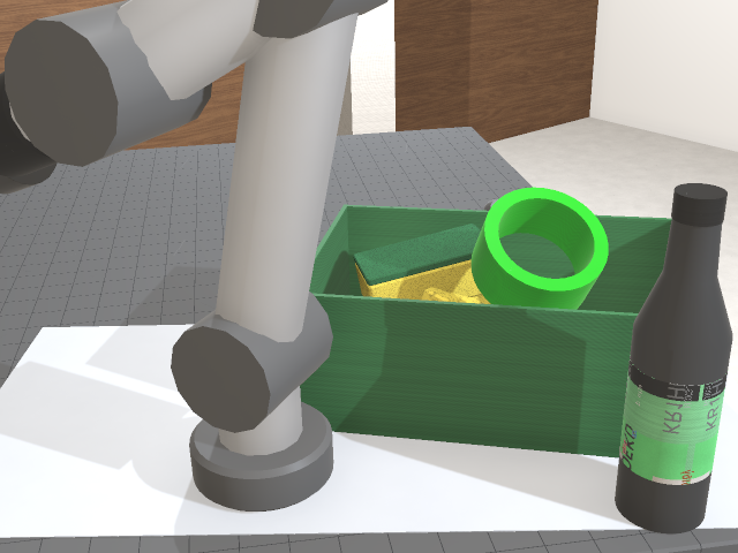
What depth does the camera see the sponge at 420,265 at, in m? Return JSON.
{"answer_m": 0.762}
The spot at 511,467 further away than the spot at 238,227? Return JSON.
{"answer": true}
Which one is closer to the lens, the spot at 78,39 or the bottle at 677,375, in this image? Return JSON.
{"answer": "spot at 78,39"}
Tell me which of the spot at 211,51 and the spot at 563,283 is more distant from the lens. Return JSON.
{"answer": "spot at 563,283"}
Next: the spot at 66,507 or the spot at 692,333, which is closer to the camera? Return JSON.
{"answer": "spot at 692,333"}
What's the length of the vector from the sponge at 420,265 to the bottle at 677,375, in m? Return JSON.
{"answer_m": 0.248}
